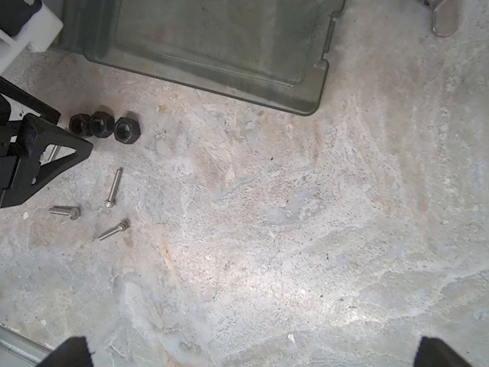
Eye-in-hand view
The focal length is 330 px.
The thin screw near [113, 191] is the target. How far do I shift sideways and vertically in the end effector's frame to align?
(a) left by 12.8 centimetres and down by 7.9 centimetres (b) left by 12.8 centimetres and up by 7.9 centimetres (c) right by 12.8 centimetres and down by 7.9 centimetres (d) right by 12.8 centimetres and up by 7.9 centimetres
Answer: a
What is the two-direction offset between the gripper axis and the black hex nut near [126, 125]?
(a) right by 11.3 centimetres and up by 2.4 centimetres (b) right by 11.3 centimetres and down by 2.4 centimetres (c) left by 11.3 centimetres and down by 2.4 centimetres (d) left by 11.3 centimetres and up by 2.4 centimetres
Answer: c
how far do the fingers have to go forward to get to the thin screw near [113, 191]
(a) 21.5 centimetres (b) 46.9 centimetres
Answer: a
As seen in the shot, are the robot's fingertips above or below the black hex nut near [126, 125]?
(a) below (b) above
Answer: a
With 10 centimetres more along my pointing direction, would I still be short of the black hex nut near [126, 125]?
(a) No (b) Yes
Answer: b
